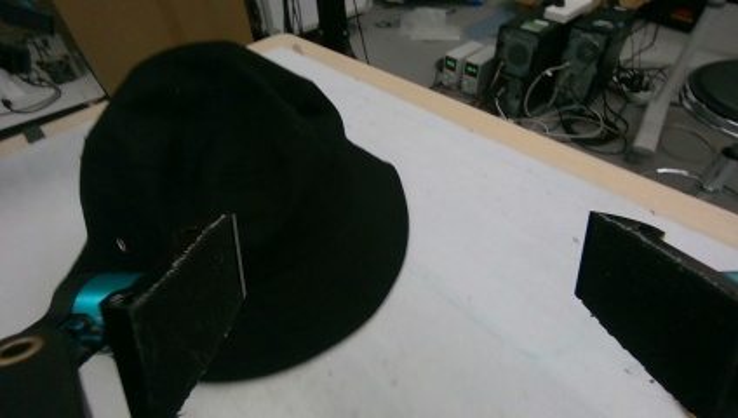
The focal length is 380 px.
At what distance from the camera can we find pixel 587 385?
246 mm

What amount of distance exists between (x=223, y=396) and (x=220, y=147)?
16.6cm

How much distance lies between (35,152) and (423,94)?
0.51 m

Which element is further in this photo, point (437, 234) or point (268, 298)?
point (437, 234)

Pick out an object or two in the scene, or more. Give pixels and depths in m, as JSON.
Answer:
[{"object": "small metal eyelet", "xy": [120, 244], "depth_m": 0.247}]

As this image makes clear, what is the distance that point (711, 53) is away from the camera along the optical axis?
153.8cm

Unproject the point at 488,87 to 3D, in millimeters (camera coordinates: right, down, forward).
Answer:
(493, -498, 1561)

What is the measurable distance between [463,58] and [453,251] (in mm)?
1588

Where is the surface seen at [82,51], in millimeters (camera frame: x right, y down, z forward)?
(-1200, -658, 1573)

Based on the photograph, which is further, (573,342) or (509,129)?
(509,129)

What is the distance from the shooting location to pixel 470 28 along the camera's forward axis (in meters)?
2.34

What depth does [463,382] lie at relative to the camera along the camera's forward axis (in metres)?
0.25

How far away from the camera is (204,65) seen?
243 millimetres

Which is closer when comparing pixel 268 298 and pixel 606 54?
pixel 268 298

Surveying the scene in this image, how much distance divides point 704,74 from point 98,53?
208.2 cm

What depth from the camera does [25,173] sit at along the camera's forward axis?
1.438ft

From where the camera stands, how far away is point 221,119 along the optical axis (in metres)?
0.25

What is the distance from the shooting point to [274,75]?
255 millimetres
